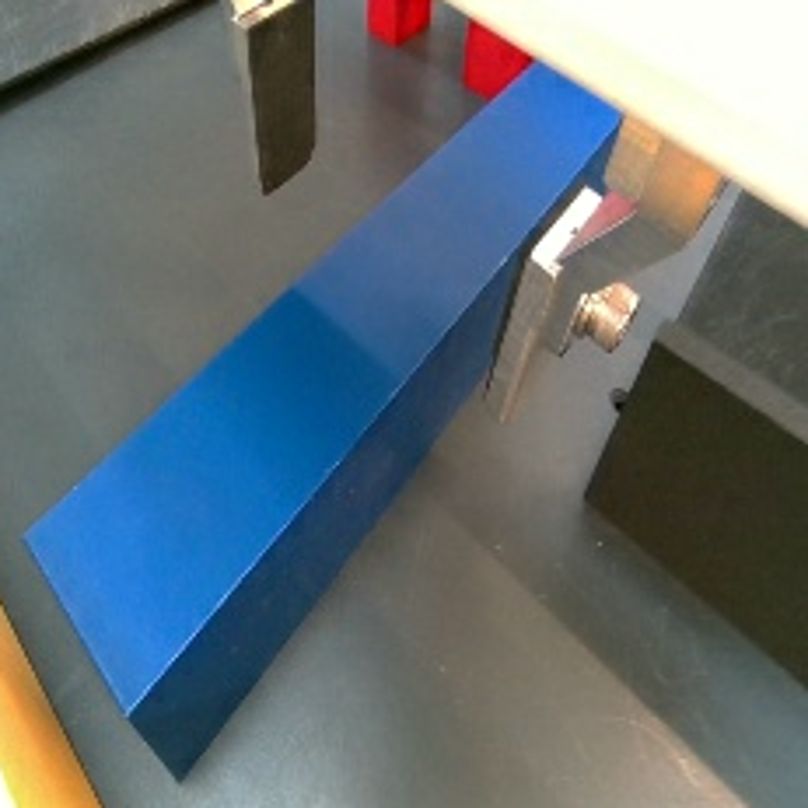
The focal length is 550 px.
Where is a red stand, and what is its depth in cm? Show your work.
Pixel: (400, 8)
Opposite edges: (369, 1), (428, 1)
Apparent size = 428 − 369 = 59 px
Physical size ≈ 3.2 cm
Distance = focal length × physical size / apparent size = 550 × 3.2 / 59 = 29.8 cm
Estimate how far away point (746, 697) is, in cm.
12.5
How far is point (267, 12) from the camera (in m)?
0.15
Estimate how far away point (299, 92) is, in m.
0.17
